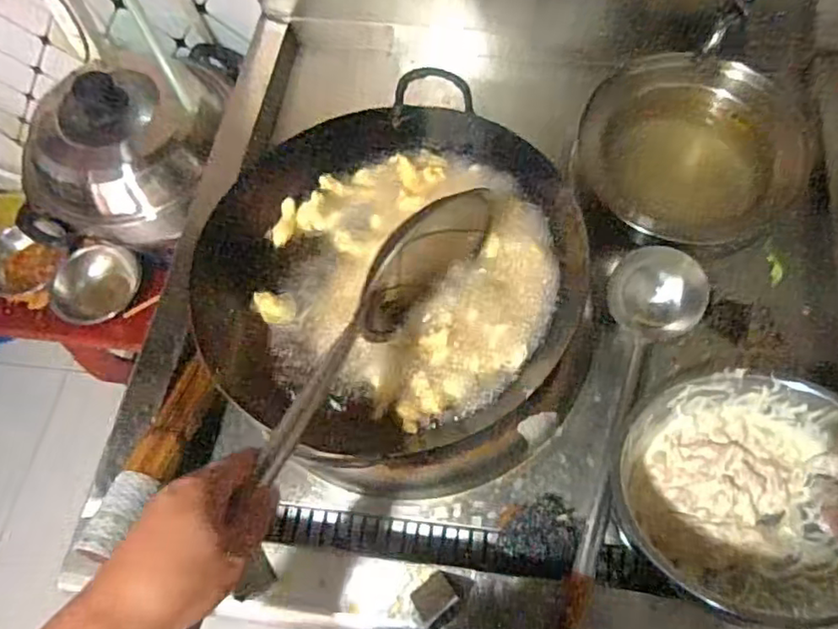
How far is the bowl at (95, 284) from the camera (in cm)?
112.5
